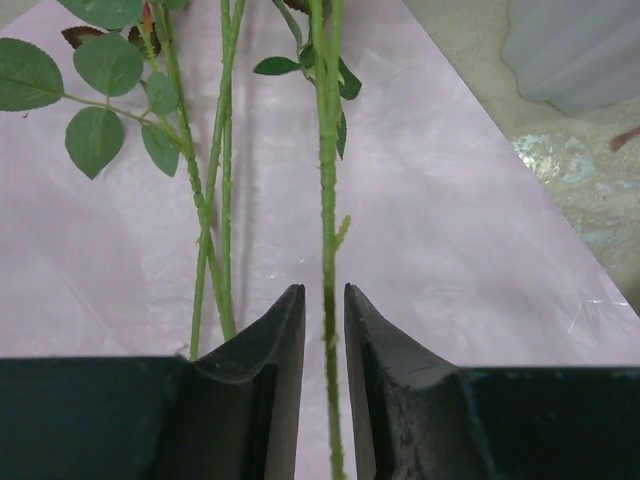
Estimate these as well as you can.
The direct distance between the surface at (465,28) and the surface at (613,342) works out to 7.6 inches.
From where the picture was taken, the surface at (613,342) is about 8.7 inches away.
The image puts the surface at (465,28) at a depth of 8.3 inches.
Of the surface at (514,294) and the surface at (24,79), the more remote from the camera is the surface at (514,294).
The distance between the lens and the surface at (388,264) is 9.1 inches.
